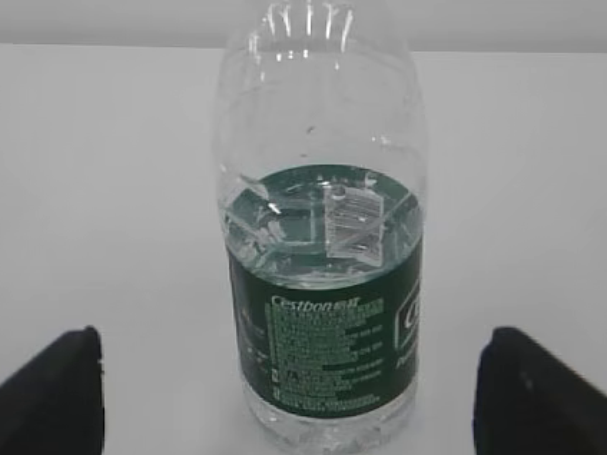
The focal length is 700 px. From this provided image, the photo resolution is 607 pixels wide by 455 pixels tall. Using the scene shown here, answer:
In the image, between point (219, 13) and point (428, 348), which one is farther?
point (219, 13)

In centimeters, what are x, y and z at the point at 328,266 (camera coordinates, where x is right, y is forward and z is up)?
(0.7, 18.4, -1.0)

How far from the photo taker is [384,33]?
1.606ft

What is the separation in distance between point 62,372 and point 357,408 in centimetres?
13.1

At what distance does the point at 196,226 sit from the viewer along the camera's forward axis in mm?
335

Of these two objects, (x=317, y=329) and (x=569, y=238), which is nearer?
(x=317, y=329)

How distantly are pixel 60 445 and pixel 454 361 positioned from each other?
0.619 ft

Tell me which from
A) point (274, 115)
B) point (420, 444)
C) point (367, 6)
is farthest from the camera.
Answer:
point (367, 6)

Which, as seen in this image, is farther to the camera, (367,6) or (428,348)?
(367,6)

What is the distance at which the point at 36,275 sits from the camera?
312 millimetres

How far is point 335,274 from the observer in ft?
0.605

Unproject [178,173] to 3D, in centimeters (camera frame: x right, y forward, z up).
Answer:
(-6.7, 37.2, 2.9)

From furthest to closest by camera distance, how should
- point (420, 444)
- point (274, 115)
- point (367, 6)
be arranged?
point (367, 6), point (420, 444), point (274, 115)

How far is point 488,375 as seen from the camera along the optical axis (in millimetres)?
112

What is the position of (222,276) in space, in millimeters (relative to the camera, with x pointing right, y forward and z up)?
(-35, 306, -22)

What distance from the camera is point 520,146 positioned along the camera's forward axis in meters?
0.377

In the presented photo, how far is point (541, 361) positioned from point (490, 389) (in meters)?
0.012

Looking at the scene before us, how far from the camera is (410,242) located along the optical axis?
19.4 cm

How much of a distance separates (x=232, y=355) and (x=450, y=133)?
7.52 inches

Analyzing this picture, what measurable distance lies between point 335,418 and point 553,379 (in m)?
0.128

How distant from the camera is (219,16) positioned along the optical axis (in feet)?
1.642

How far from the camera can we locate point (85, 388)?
0.358 ft

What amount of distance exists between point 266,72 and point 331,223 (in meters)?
0.042
